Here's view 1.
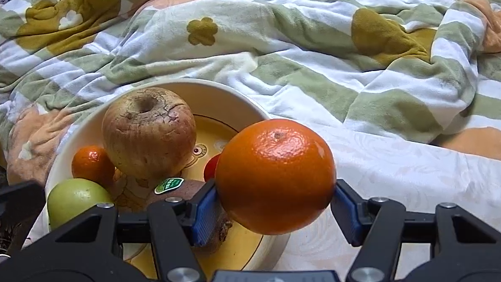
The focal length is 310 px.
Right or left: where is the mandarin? Left.
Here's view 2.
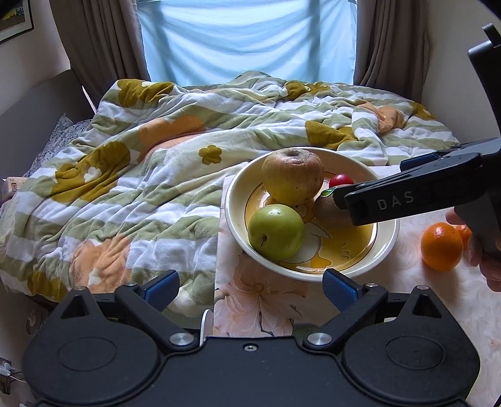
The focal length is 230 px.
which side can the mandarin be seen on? Right.
